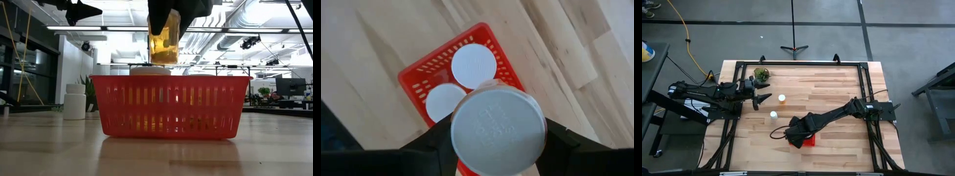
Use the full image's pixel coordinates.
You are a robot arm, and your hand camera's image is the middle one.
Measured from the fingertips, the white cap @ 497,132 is 1.4 in away.
